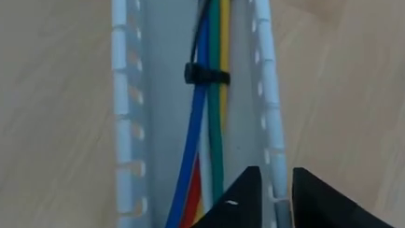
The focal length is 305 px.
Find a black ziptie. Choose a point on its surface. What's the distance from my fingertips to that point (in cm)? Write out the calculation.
Where the fingertips would meet: at (273, 178), depth ≈ 10.9 cm
Black ziptie: at (207, 76), depth ≈ 13.7 cm
Forward = object depth − fingertip depth = 13.7 − 10.9 = 2.8 cm
Right of the fingertips ≈ -2.7 cm
Down from the fingertips ≈ -4.1 cm
Straight-line distance = √(forward² + right² + down²) = √(2.8² + (-2.7)² + (-4.1)²) = 5.7 cm
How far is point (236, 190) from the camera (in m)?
0.08
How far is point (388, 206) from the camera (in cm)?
14.6
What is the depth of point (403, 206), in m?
0.15
